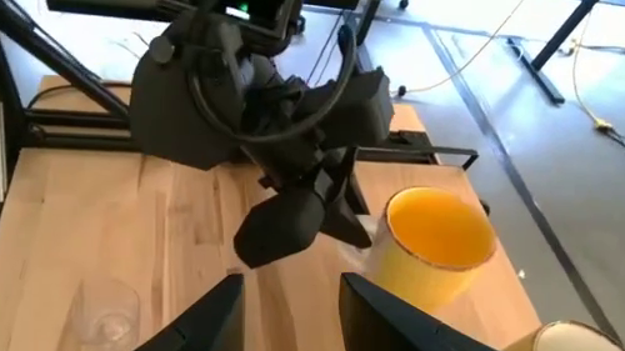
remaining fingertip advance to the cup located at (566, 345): 6.2 in
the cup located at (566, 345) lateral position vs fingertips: 8.8 in to the right
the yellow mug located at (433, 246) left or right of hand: right
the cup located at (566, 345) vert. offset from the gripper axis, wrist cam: 5.6 in down
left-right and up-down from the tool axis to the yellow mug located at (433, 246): 5.4 in to the right, then 3.3 in down
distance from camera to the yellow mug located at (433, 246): 13.4 in
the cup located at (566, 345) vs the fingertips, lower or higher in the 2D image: lower
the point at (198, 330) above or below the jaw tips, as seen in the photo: below
